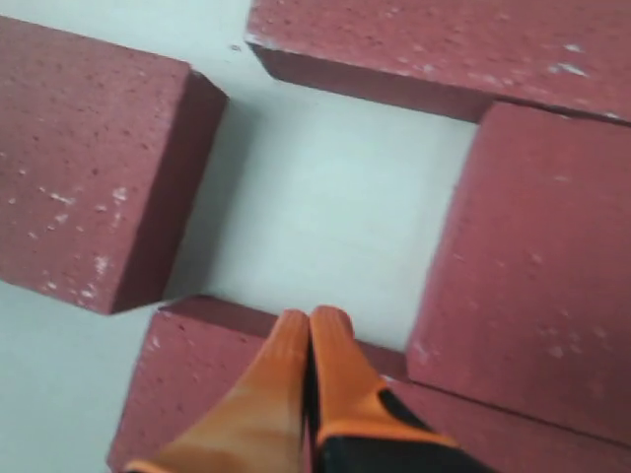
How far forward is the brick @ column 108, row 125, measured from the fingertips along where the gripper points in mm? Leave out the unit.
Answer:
122
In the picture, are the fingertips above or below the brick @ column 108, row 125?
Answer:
below
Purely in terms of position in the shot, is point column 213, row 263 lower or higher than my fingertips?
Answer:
higher
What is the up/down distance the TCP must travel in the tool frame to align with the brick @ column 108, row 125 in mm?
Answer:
up 33
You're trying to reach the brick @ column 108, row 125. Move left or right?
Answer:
left
